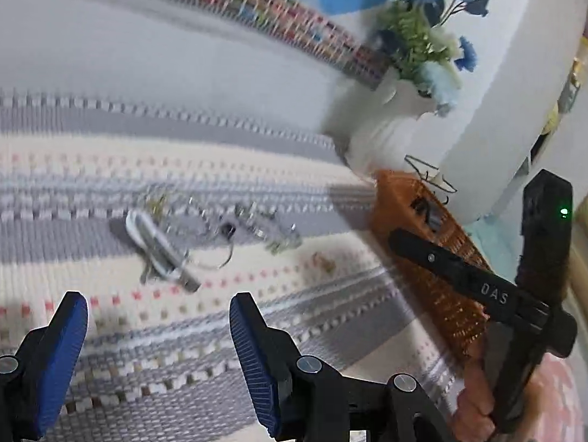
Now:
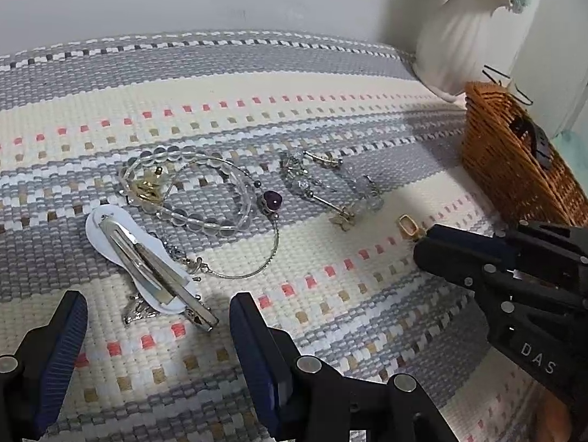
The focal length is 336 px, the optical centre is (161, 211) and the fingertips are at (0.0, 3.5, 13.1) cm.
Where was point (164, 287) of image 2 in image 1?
[168, 264]
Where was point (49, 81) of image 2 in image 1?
[85, 121]
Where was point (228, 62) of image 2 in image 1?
[207, 134]
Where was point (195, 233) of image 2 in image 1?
[182, 239]
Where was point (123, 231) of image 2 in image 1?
[146, 226]
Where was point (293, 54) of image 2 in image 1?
[252, 135]
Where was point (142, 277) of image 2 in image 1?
[155, 257]
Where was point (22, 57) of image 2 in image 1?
[64, 96]
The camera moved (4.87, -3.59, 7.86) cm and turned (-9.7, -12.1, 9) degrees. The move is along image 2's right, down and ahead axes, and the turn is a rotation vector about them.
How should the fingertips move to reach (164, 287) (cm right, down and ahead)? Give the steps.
Same point in image 1: (168, 264)
Lens distortion: small
Corrected for the turn = (168, 264) rotated by (9.7, 12.1, -9) degrees = (244, 200)
Shift in y = 200 - 287 = -87 px
Pixels from centre = 200 - 211 = -11 px
Depth = (focal length · move down - pixels from centre · move ahead) / shift = (336 · (-3.59) - (-11) · 7.86) / (-87) = (-1206.24 - (-86.46)) / (-87) = -1119.78 / (-87) = 12.9 cm
Right of the camera = (x - centre x) · depth / focal length = (164 - 161) · 12.9 / 336 = 0.1 cm
Down from the camera = (y - centre y) · depth / focal length = (287 - 211) · 12.9 / 336 = 2.9 cm
From the fingertips = (right, down, depth) - fingertips = (0.1, 2.9, 12.9) - (0.0, 3.5, 13.1) = (0.1, -0.6, -0.2) cm
If I closed now, would that point be between the fingertips? yes
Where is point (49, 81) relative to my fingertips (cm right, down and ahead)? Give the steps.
Same point in image 1: (85, 121)
Lens distortion: large, but it has little effect on this depth
Corrected for the turn = (85, 121) rotated by (9.7, 12.1, -9) degrees = (137, 69)
Shift in x = 137 - 49 = 88 px
Pixels from centre = 137 - 161 = -24 px
Depth = (focal length · move right - pixels from centre · move ahead) / shift = (336 · 4.87 - (-24) · 7.86) / 88 = (1636.32 - (-188.64)) / 88 = 1824.96 / 88 = 20.7 cm
Right of the camera ≈ -7.6 cm
Down from the camera ≈ -8.8 cm
From the fingertips = (right, down, depth) - fingertips = (-7.6, -8.8, 20.7) - (0.0, 3.5, 13.1) = (-7.6, -12.3, 7.6) cm
If I closed now, would that point be between the fingertips? no
